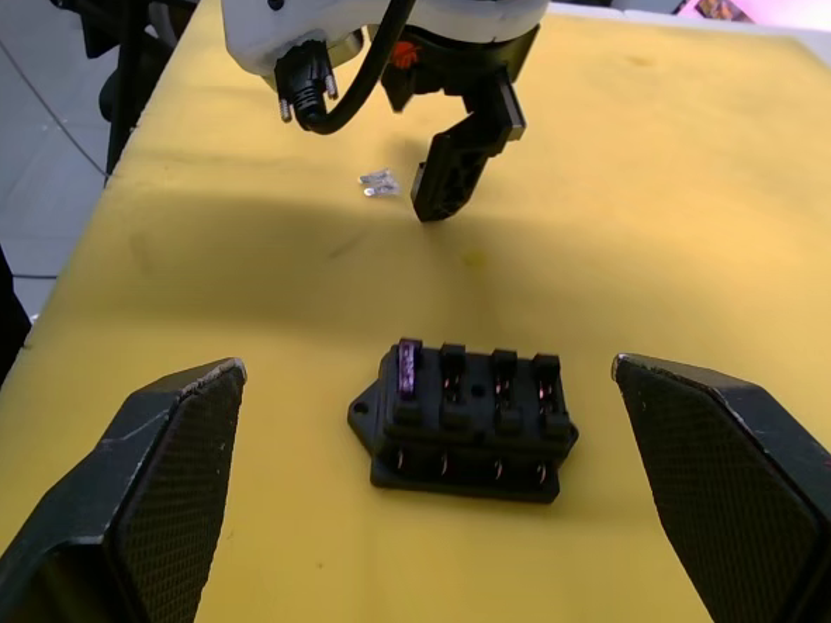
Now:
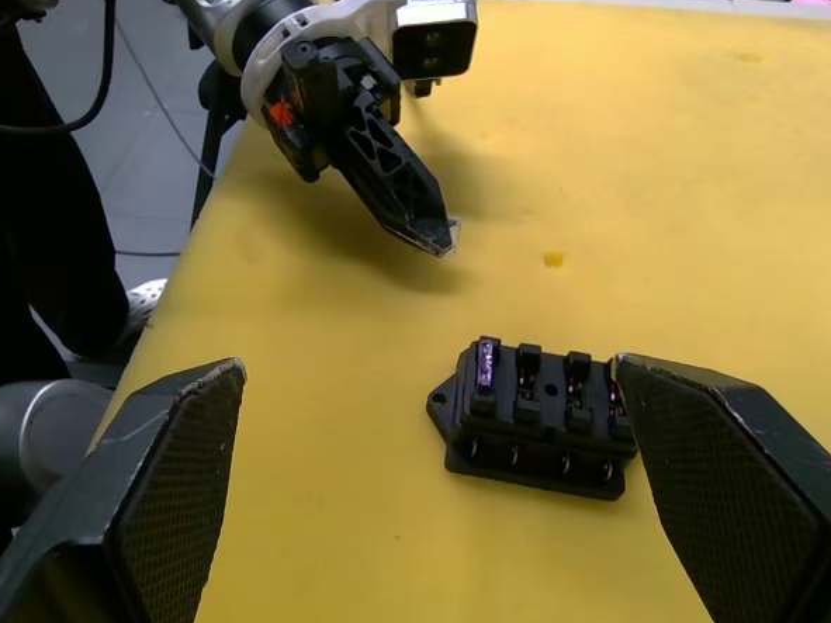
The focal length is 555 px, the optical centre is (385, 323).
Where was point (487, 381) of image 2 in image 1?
[409, 386]
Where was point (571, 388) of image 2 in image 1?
[498, 388]
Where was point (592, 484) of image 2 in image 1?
[526, 488]
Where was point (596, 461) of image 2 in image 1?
[529, 464]
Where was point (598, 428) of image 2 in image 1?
[528, 428]
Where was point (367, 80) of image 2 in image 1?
moved
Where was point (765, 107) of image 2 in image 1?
[661, 107]
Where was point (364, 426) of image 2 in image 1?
[279, 445]
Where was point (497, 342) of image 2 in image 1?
[418, 344]
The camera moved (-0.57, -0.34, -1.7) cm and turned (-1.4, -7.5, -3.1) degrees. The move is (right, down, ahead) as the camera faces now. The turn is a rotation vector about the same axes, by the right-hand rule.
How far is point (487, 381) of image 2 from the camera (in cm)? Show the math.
Match in image 1: (409, 386)
Lens distortion: small
Without the rotation = (409, 386) rotated by (1.4, 7.5, 3.1) degrees = (479, 376)
Parallax in x = 479 - 487 = -8 px, too small to triangulate
Estimated depth: about 18.1 cm
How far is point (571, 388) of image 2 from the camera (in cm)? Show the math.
Match in image 1: (498, 388)
Lens distortion: small
Without the rotation = (498, 388) rotated by (1.4, 7.5, 3.1) degrees = (572, 385)
Parallax in y = 385 - 388 = -3 px, too small to triangulate
Estimated depth: about 19.2 cm
